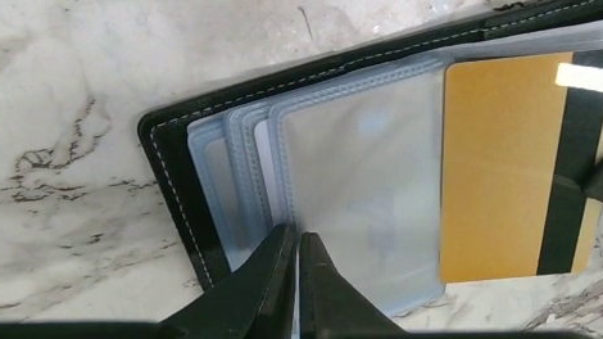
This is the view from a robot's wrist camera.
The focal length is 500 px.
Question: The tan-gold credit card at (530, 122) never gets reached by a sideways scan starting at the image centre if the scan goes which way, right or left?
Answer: left

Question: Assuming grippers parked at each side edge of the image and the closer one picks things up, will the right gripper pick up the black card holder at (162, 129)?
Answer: no

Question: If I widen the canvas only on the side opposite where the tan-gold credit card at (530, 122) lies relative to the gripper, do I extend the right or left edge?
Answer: left

